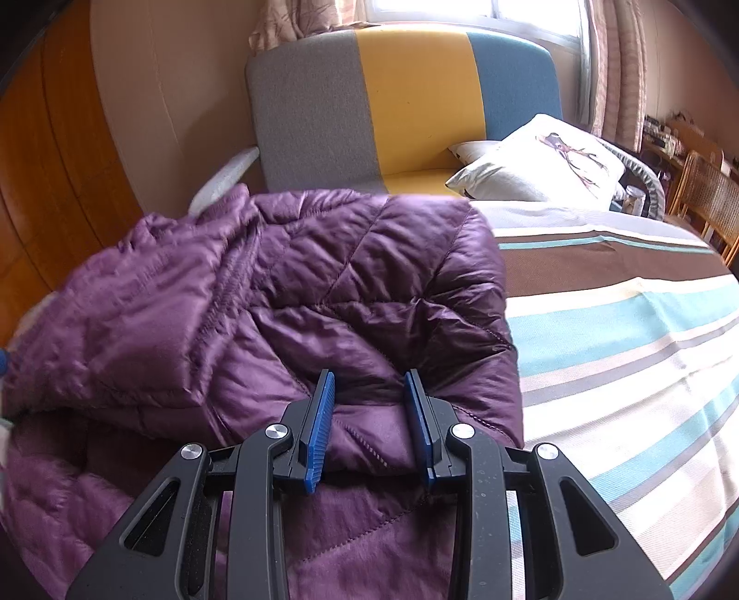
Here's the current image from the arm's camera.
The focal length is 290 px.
Query: Looking at this photo, what's the depth of the purple jacket at (286,295), in metres?
Result: Roughly 0.149 metres.
